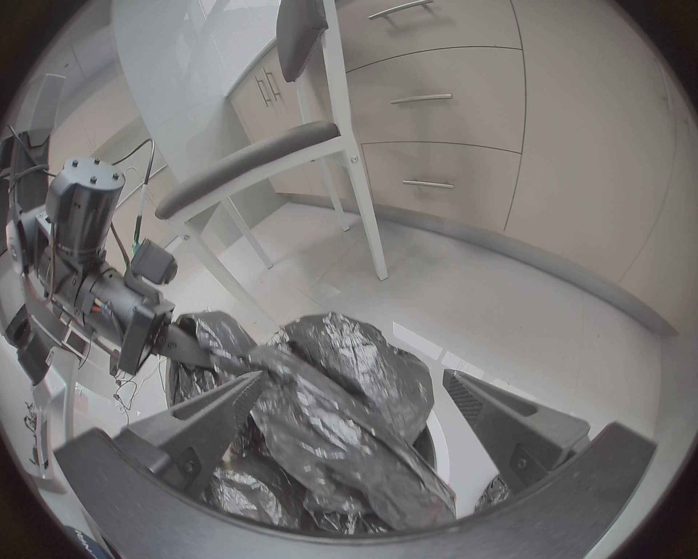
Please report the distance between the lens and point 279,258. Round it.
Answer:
0.81m
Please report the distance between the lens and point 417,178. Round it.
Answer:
0.49m
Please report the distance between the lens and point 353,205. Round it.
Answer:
0.84m
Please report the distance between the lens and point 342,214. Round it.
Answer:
0.75m
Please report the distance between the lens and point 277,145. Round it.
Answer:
0.26m
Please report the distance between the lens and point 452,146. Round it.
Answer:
0.36m
